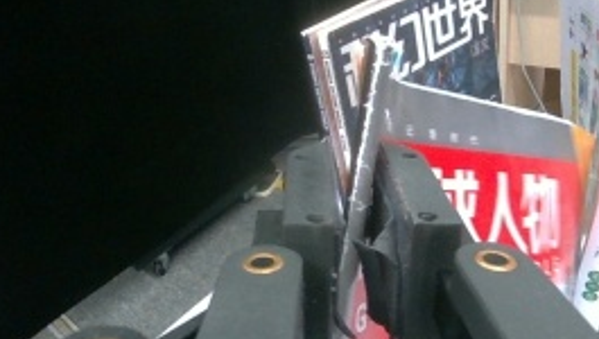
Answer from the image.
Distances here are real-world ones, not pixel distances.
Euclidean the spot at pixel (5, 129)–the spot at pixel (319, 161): 1.142 m.
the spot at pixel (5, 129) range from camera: 1.051 m.
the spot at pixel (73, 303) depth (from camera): 1.309 m.
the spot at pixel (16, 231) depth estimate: 1.137 m.
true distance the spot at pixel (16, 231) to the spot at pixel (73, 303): 0.277 m.
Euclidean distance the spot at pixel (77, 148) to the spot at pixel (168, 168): 0.272 m.
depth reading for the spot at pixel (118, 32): 1.167 m.
